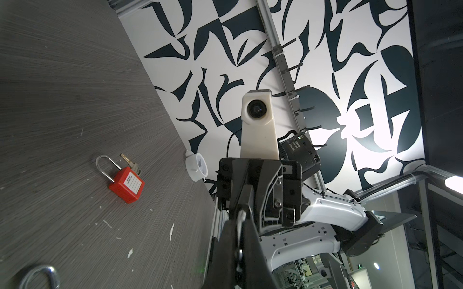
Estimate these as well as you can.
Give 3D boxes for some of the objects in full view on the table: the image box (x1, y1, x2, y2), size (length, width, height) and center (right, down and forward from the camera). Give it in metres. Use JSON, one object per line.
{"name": "red padlock", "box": [96, 155, 145, 204], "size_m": [0.085, 0.036, 0.021], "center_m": [-0.188, 0.052, 0.280]}

